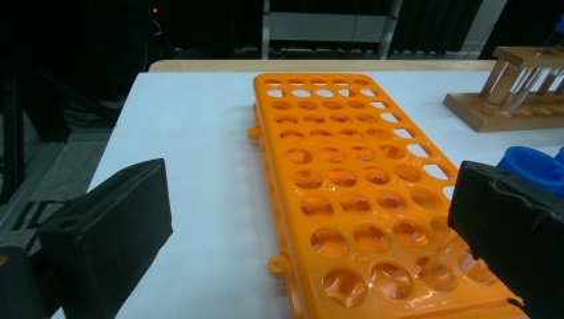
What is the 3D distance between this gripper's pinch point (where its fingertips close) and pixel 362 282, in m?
0.056

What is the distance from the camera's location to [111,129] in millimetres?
1308

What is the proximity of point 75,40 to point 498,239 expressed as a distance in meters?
1.429

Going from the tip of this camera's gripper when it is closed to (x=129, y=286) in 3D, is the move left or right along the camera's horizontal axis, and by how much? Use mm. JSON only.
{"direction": "left", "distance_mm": 46}

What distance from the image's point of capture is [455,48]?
95.91 inches

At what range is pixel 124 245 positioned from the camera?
0.066 m

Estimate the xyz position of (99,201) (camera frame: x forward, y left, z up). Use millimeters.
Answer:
(63, 40, -9)

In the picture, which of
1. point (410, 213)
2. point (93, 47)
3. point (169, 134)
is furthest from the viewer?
point (93, 47)

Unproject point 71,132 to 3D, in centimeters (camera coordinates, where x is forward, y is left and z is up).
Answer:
(127.2, 93.6, 12.5)

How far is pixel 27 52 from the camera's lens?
1.034 meters

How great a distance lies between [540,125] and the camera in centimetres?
34.0

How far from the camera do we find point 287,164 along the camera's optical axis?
18.6 cm

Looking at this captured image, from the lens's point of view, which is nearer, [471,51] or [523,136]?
[523,136]

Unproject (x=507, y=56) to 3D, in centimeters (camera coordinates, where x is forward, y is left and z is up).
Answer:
(28.8, -22.7, 10.5)

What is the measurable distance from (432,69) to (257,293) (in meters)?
0.519

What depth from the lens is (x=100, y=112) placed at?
1233 millimetres

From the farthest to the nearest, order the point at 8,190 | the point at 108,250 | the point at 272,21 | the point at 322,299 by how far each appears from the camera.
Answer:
the point at 272,21 > the point at 8,190 > the point at 322,299 > the point at 108,250

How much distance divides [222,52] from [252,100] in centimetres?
146.0

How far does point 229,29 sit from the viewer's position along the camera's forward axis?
60.82 inches

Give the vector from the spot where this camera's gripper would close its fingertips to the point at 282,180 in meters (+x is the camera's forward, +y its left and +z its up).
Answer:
(0.061, 0.009, -0.004)

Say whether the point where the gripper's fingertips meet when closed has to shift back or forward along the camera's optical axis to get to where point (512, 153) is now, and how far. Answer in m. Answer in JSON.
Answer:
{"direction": "back", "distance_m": 0.033}

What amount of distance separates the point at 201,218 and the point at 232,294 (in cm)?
6.1

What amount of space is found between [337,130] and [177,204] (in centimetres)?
13.3

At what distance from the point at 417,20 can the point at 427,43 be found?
0.244m

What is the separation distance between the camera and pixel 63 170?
1099mm

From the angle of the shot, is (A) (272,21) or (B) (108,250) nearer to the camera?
(B) (108,250)

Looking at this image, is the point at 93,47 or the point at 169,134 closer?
the point at 169,134
